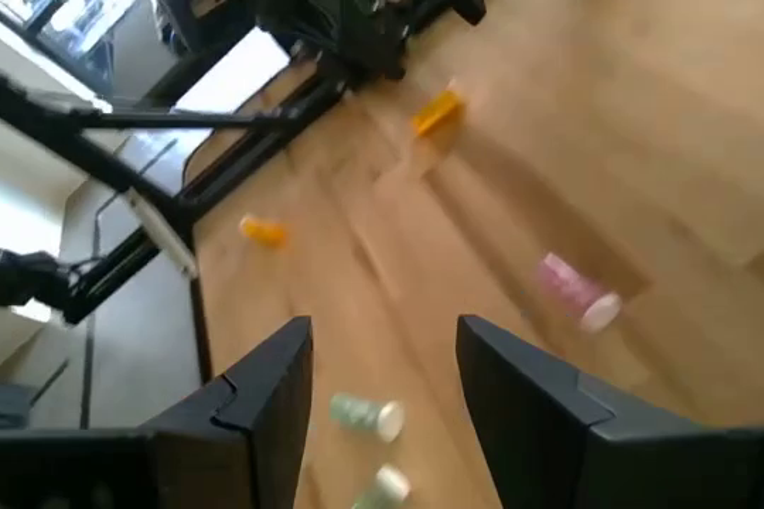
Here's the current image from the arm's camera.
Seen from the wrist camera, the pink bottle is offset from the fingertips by 17 cm to the right.
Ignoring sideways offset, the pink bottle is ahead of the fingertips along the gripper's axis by 21 cm.
